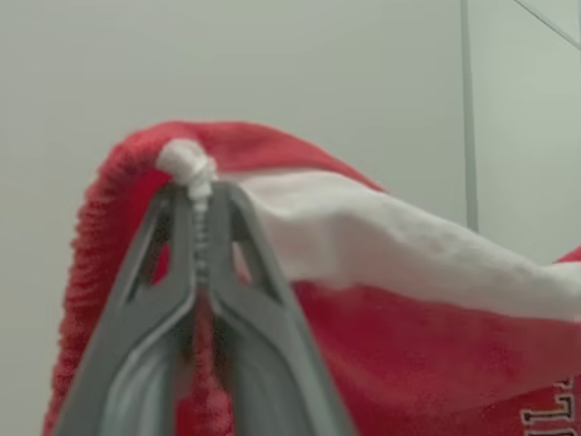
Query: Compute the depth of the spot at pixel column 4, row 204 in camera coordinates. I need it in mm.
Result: about 523 millimetres
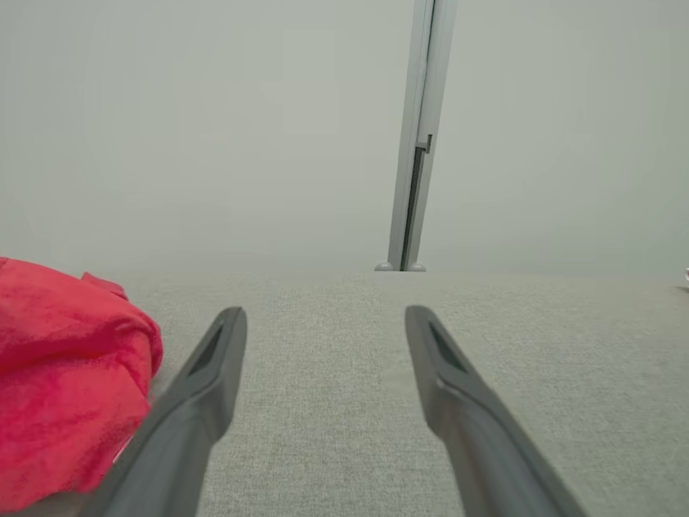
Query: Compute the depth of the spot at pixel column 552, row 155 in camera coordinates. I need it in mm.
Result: about 798 millimetres
